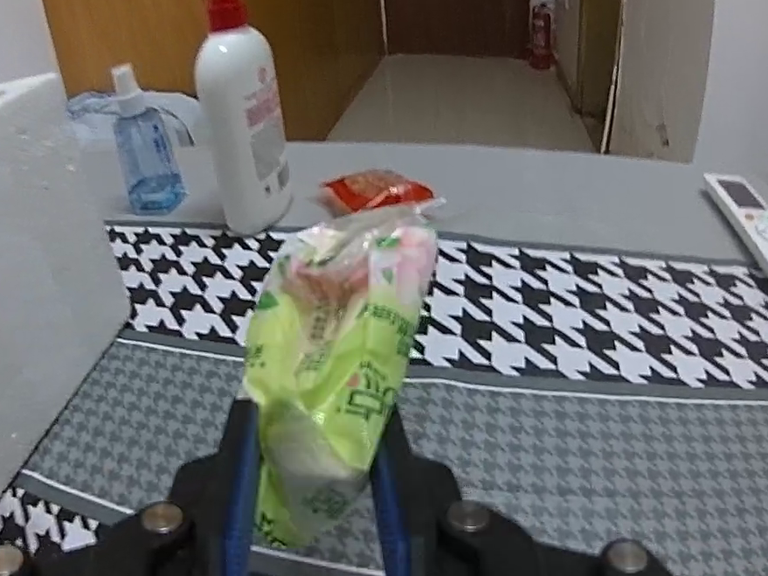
Operator: If the white remote control were nudged slightly to the right in the image, would the gap between it and the small blue spray bottle located at (x=143, y=159) in the photo shrink?
Robot: No.
Operator: Dragging the white remote control to the left in the image: away from the centre or toward the centre?
Robot: Toward the centre.
Operator: Would the small blue spray bottle located at (x=143, y=159) need a longer hook than the white remote control to pull it in to the camera?
Robot: Yes.
Operator: If I pad the canvas so the small blue spray bottle located at (x=143, y=159) ends up centred, which side needs the extra padding, left or right?
Robot: Left.
Operator: Would `dist(the small blue spray bottle located at (x=143, y=159)) < dist(the white remote control)` evaluate to true, with dist measured from the camera?
Robot: No.
